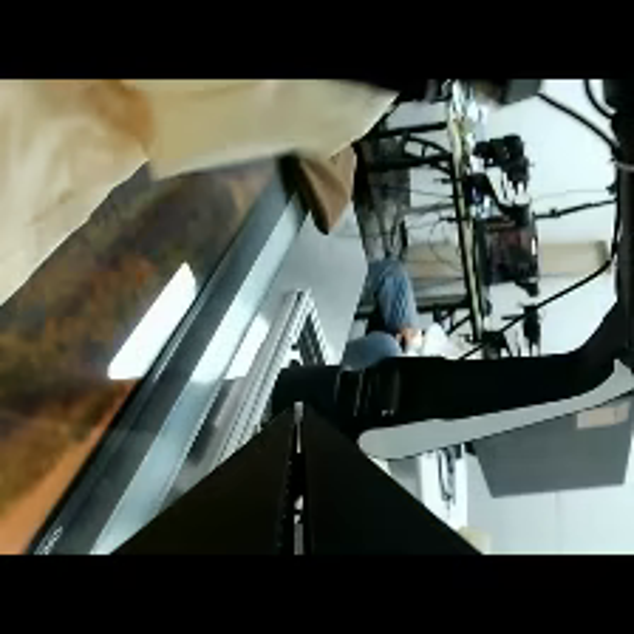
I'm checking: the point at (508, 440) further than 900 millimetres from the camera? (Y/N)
Y.
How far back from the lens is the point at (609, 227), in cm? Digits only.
461.4
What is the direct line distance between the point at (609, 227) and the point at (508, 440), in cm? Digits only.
350.7
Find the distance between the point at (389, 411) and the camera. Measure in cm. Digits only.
66.5
